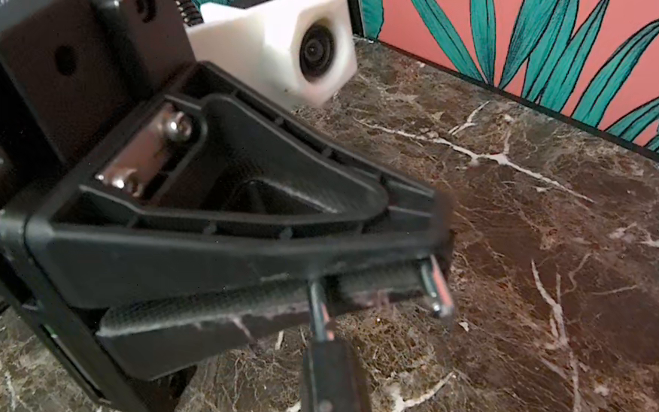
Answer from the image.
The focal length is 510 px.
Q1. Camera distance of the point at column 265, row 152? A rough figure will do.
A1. 13 cm

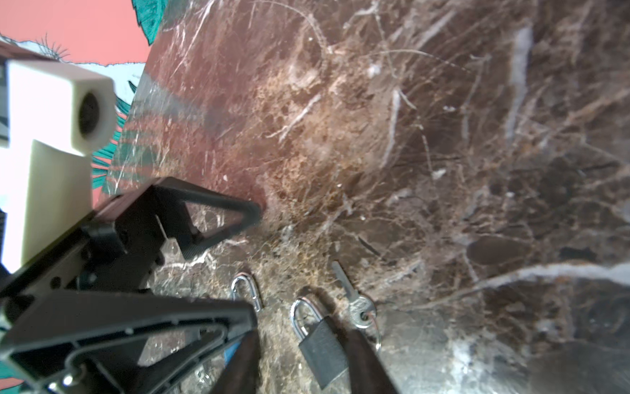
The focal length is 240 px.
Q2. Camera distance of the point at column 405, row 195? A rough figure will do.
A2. 13 cm

